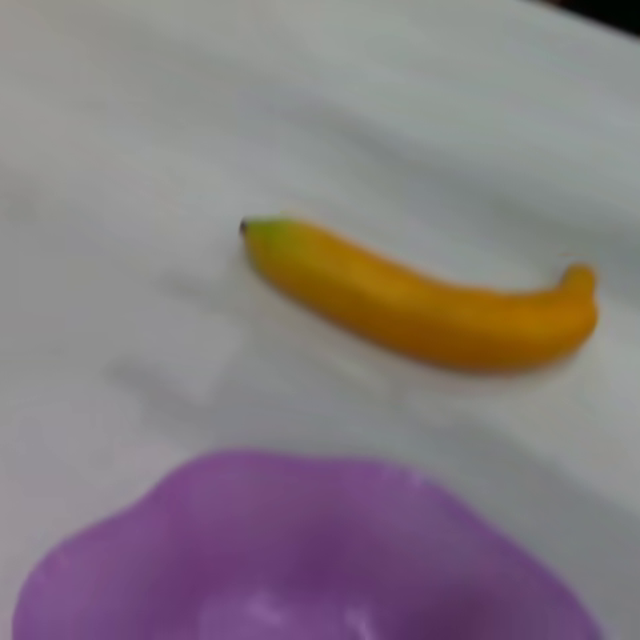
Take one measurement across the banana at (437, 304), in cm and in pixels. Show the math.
Actual size: about 16.4 cm
Endpoints: (261, 276), (594, 329)
Size in the image = sqrt((594 - 261)^2 + (329 - 276)^2) = 337 px
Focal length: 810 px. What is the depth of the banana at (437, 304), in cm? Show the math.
Distance = focal length * actual size / size in the image = 810 * 16.4 / 337 = 39.4 cm
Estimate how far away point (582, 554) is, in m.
0.345
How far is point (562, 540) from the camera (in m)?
0.347
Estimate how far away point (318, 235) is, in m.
0.403
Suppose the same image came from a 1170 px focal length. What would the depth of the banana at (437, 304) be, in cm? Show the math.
Distance = focal length * actual size / size in the image = 1170 * 16.4 / 337 = 56.9 cm
